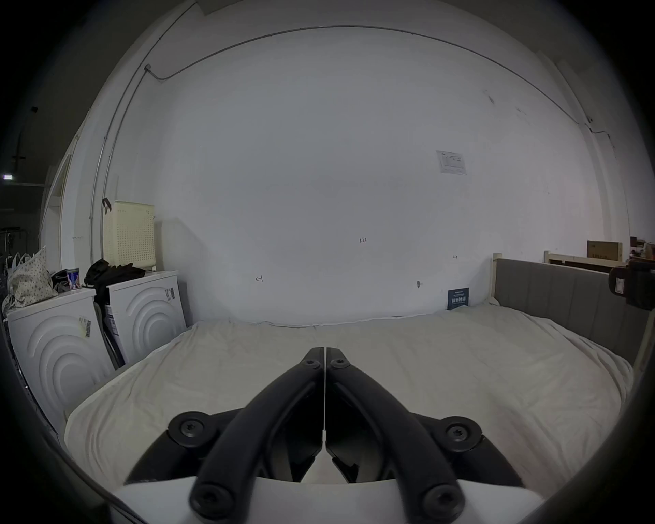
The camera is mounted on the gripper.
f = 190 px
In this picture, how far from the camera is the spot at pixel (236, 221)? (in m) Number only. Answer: 1.137
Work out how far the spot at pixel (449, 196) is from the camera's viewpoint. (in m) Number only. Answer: 1.059
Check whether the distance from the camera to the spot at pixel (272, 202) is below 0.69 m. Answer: No.
